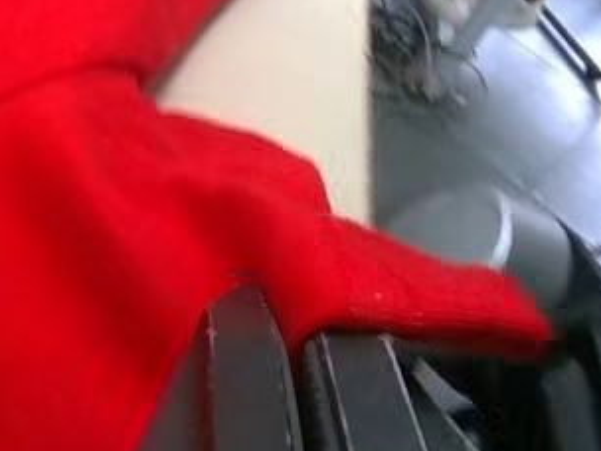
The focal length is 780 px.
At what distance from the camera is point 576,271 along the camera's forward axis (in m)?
0.383

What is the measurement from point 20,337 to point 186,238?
0.109 feet

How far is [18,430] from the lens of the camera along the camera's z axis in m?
0.120

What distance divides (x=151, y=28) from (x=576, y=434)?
0.205 meters

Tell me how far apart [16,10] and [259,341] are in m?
0.139

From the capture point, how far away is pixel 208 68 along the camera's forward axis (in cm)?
21.8

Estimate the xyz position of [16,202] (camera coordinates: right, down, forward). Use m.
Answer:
(-0.053, -0.004, 0.139)

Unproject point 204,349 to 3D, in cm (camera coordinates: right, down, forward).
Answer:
(-0.9, 1.2, 7.3)

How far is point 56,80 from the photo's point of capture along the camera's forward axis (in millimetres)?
168

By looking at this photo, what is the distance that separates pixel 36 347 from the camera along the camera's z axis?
125 mm

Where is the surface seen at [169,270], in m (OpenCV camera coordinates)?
(-0.021, 0.007, 0.122)

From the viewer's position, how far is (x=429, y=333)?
3.29 inches

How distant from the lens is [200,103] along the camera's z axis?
20.8 centimetres

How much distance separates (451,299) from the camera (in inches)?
3.46

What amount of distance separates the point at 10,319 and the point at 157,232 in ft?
0.099

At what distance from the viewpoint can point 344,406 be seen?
0.068 m

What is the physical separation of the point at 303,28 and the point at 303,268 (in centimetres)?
17.4

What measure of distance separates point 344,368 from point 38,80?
12.3cm
